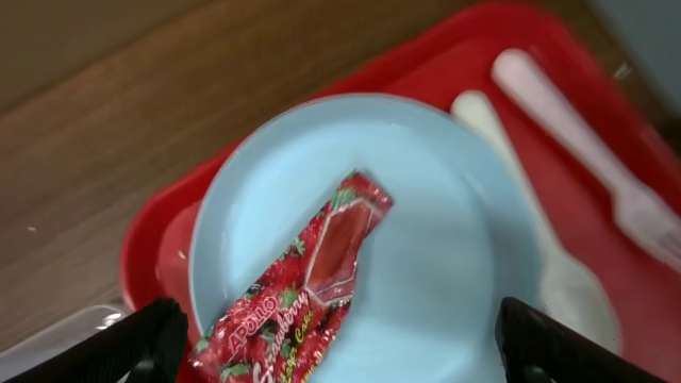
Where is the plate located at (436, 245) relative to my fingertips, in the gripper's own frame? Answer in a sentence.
It's 5.7 cm to the right, 4.3 cm down and 9.6 cm forward.
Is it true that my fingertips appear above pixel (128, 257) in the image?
Nope.
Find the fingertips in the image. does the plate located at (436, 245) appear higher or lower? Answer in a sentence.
The plate located at (436, 245) is higher in the image.
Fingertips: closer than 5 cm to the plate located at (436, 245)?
Nope
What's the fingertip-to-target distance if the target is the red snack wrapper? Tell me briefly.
The fingertips are 9.1 cm from the red snack wrapper.
